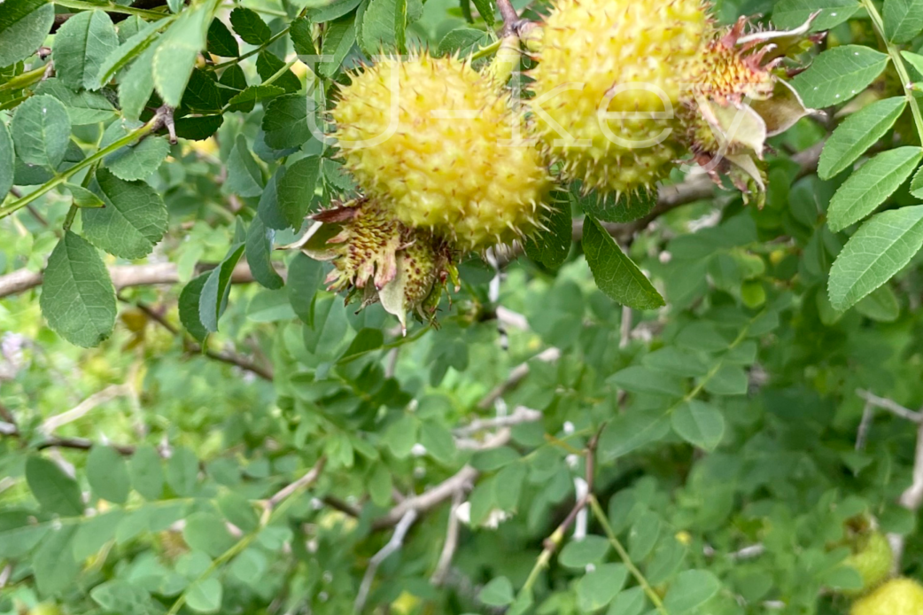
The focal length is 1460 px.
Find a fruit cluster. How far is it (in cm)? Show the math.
Pixel: (570, 128)
Edge pixels: (331, 216), (790, 34)
Span in the image = √((790 − 331)² + (216 − 34)²) = 494 px
Physical span ≈ 7.3 cm
Depth = focal length × physical span ÷ span in the image = 1460 × 7.3 ÷ 494 = 21.6 cm
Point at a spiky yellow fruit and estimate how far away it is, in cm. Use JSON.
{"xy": [617, 71], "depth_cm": 21.0}
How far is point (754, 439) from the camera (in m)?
0.349
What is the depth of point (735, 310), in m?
0.315
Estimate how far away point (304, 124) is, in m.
0.243
